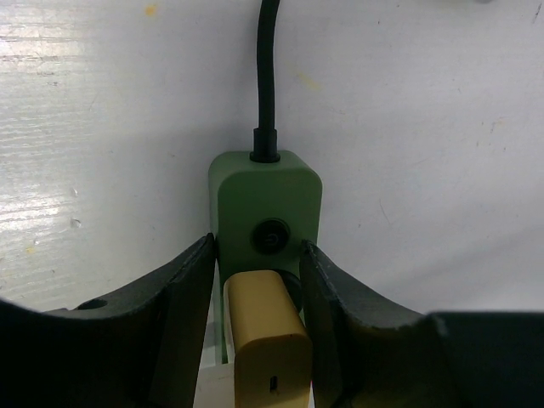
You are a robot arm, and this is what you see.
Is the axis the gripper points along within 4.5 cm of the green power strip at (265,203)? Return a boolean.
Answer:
true
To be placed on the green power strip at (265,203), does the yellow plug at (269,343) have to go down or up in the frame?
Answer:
up
